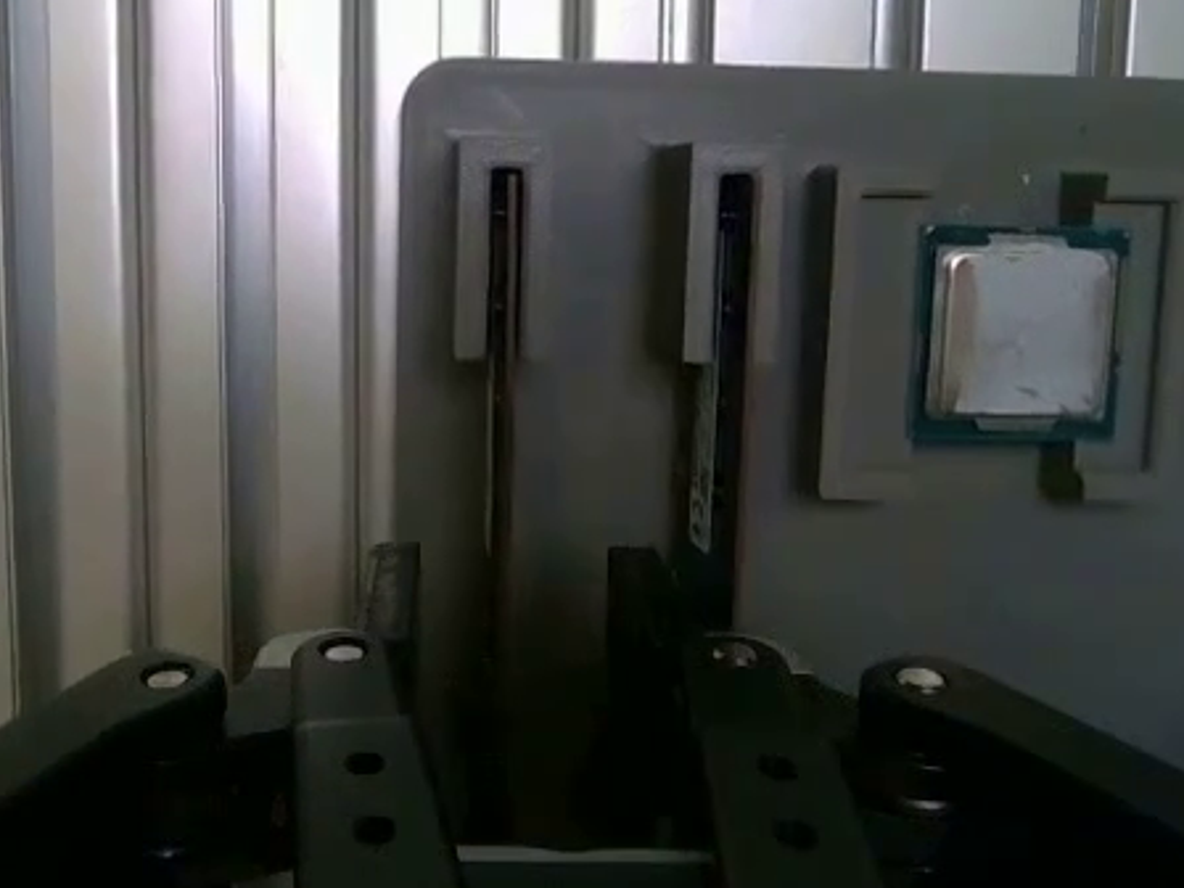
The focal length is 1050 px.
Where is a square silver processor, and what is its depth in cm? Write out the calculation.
Position in the image: (1024, 302)
Edge pixels: (1015, 421), (1028, 237)
Apparent span = sqrt((1028 - 1015)**2 + (421 - 237)**2) = 184 px
Actual span ~ 3.2 cm
Distance from the camera = focal length * actual span / apparent span = 1050 * 3.2 / 184 = 18.3 cm
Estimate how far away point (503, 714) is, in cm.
18.6
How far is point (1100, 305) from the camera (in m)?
0.18
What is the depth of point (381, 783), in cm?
8.7
